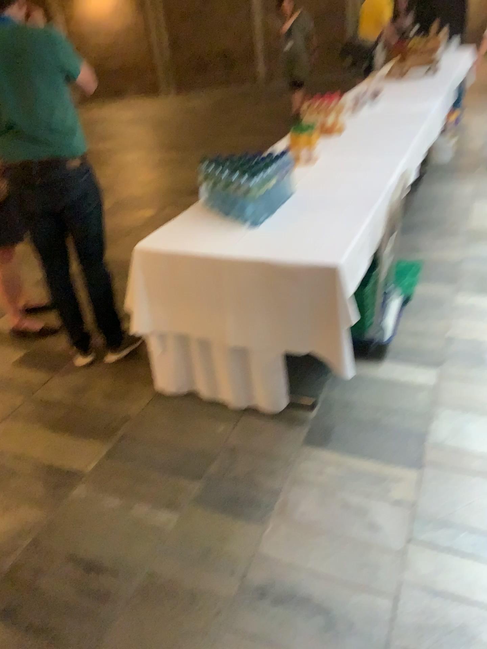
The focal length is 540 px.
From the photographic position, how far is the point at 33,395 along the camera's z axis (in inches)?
99.1

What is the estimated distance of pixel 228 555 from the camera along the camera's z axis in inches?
66.8

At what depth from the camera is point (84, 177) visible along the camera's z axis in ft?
7.97

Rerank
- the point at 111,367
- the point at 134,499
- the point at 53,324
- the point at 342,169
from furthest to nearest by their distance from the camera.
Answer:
the point at 53,324 → the point at 111,367 → the point at 342,169 → the point at 134,499

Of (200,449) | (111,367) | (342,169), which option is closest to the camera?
(200,449)

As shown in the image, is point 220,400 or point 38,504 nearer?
point 38,504

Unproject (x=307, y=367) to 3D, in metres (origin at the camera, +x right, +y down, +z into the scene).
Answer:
(0.28, 0.22, 2.36)

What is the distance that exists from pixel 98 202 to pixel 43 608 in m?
1.74

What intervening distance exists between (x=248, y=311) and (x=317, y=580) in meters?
1.00

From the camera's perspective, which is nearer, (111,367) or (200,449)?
(200,449)

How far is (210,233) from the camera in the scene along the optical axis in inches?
84.2

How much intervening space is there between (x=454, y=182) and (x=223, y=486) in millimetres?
3256

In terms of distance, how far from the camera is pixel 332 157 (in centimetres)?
258

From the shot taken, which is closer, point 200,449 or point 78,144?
point 200,449

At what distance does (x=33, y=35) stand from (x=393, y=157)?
157 cm

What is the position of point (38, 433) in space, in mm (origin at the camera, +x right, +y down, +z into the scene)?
(-863, 490, 2279)

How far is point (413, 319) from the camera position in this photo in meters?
2.63

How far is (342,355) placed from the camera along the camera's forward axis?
216cm

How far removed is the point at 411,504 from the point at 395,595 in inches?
12.8

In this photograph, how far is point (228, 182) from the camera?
88.4 inches

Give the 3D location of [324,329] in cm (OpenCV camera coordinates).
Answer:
(32, 5, 210)

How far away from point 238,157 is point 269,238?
51 cm

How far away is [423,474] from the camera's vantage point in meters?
1.87
